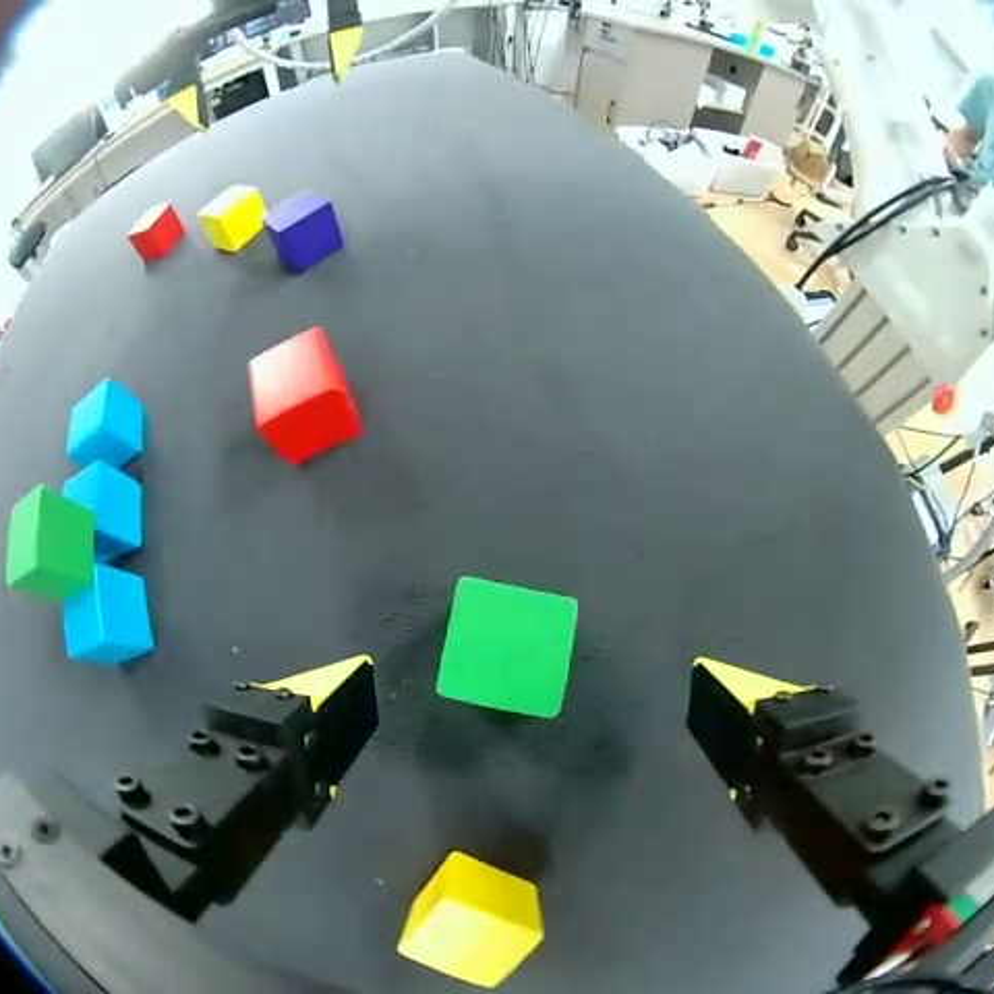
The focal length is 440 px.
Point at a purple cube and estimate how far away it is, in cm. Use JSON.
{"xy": [301, 222], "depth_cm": 15.1}
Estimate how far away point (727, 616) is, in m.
0.133
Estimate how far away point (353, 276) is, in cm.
17.4
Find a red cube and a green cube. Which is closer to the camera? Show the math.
Red cube: at (307, 413), depth ≈ 12.3 cm
Green cube: at (508, 632), depth ≈ 10.0 cm
Depths: 10.0 < 12.3
Closer to the camera: green cube
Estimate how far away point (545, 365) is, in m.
0.160
